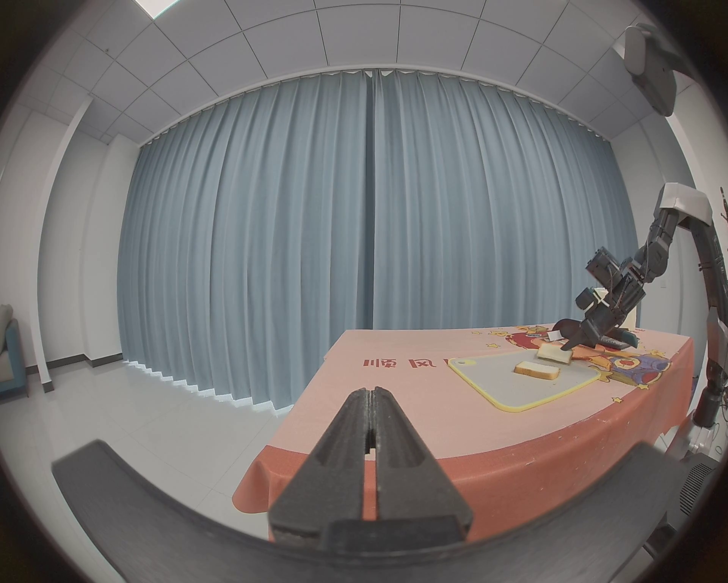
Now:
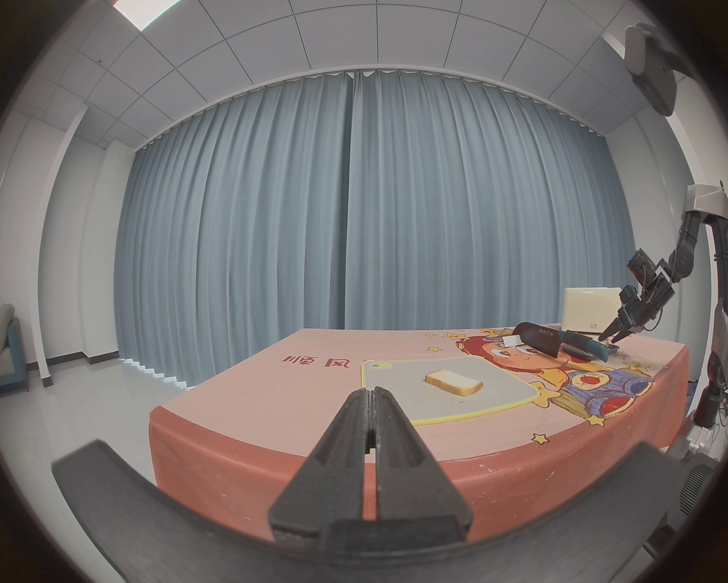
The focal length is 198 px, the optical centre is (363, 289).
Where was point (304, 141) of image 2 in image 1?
[325, 138]
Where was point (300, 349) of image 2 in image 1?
[367, 351]
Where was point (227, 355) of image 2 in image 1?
[244, 357]
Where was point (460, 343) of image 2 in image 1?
[509, 339]
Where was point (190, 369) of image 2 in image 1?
[202, 371]
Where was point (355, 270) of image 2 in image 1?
[383, 270]
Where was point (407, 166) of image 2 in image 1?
[430, 168]
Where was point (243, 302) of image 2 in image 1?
[263, 303]
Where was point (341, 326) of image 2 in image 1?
[369, 326]
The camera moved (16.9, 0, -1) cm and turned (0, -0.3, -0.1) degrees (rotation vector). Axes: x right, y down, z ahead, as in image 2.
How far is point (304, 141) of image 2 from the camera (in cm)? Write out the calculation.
Same point in image 1: (325, 138)
Lens distortion: too large to triangulate
Estimated depth ≈ 120.4 cm
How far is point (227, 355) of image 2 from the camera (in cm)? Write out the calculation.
Same point in image 1: (244, 357)
Lens distortion: too large to triangulate
Estimated depth ≈ 123.6 cm
